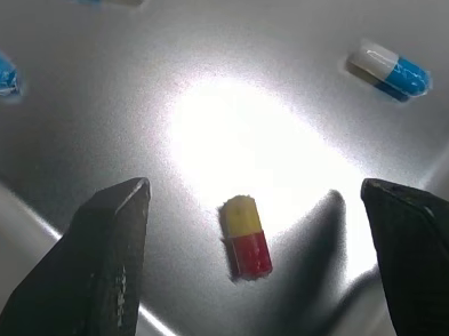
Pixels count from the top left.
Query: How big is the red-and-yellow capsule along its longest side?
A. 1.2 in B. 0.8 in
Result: B
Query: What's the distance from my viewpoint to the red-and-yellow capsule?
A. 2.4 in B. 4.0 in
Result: B
